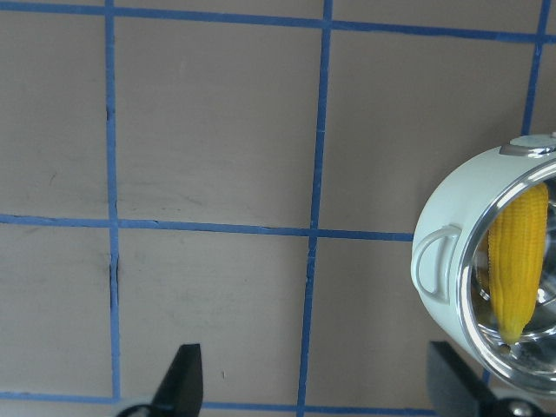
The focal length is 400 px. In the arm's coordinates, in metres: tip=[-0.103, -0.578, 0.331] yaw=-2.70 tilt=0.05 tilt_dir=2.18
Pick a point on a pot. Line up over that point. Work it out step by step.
Pot: at (433, 251)
Where the gripper would land: (288, 215)
Offset right in the image: about 0.139 m
Offset up in the image: about -0.022 m
Image right, in the arm's axes = (cos(yaw), sin(yaw)) = (cos(-2.70), sin(-2.70)) = (-0.904, -0.427)
Image up, in the arm's axes = (-sin(yaw), cos(yaw)) = (0.427, -0.904)
Move = offset right * image right + offset up * image up = 0.139 * (-0.904, -0.427) + (-0.022) * (0.427, -0.904) = (-0.135, -0.039) m
Target = tip + move = (-0.103, -0.578) + (-0.135, -0.039) = (-0.238, -0.617) m
Distance to move = sqrt((-0.135)^2 + (-0.039)^2) = 0.141 m
Already lined up (within 0.02 m)? 0.141 >= 0.02, so no
